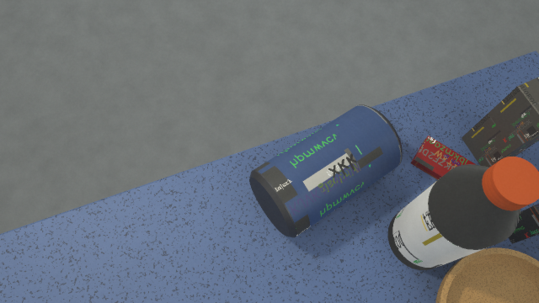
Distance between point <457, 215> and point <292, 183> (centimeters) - 12 cm
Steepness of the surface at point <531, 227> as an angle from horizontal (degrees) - 90°
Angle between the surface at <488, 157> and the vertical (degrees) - 0°
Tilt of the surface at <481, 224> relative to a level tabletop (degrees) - 64°
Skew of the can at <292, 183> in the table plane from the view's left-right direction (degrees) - 35°
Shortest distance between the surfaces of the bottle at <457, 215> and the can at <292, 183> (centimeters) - 3 cm
